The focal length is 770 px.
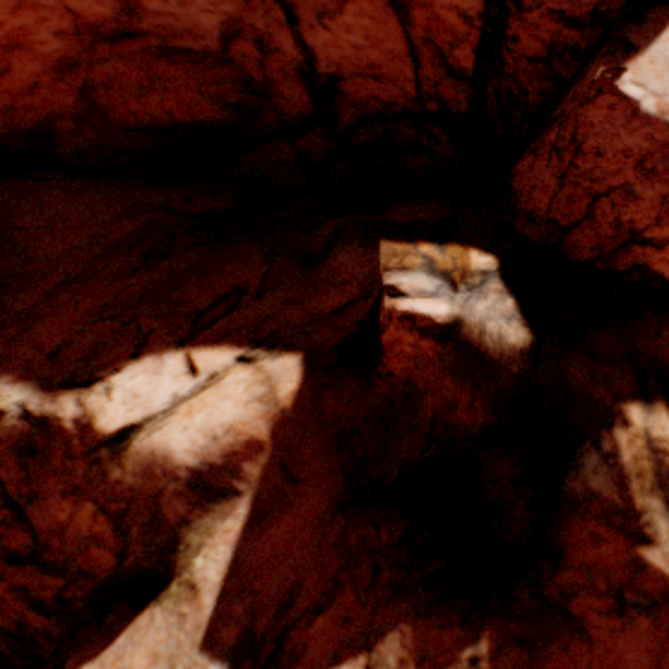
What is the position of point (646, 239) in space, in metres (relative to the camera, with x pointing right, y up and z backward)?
(6.00, 1.81, -13.84)

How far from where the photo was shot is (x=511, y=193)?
1666 cm

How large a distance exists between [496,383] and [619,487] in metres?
2.75

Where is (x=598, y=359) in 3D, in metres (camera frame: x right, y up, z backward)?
(4.91, -0.47, -13.72)

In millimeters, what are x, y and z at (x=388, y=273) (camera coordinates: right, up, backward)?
(1121, 1202, -14733)

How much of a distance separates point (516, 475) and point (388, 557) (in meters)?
2.69

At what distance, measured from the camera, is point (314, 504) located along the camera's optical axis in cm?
1517

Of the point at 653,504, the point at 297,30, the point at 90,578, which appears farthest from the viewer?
the point at 297,30

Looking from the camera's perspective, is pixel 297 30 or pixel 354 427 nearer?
pixel 354 427

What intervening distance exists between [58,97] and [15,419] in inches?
363

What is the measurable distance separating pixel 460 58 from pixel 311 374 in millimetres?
8490

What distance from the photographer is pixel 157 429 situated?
15.0 meters

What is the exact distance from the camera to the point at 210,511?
1476 cm

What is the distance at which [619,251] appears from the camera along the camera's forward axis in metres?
14.3

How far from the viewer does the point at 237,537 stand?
48.8ft

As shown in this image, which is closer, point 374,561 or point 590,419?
point 590,419

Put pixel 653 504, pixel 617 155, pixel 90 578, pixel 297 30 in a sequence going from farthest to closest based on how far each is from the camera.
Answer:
1. pixel 297 30
2. pixel 90 578
3. pixel 617 155
4. pixel 653 504

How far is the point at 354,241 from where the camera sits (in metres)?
16.8

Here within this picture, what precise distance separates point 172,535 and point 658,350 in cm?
935

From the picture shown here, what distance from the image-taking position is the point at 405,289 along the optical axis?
46.7 ft

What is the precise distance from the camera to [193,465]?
1463 cm

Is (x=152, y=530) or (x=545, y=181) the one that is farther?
(x=545, y=181)

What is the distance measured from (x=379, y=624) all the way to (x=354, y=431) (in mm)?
3533
